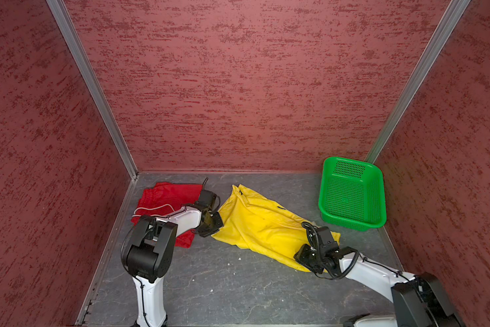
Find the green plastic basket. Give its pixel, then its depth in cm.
(352, 196), 113.7 cm
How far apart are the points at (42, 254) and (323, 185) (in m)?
1.042
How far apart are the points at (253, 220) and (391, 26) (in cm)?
82.3
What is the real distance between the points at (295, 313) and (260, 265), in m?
0.202
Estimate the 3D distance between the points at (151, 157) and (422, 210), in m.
1.181
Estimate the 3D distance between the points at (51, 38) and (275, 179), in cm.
98.8
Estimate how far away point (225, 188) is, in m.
1.184
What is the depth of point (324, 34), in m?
0.783
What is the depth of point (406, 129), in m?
0.966
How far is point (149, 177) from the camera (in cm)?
121.8
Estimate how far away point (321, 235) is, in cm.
72.7
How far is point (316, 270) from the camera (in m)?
0.826
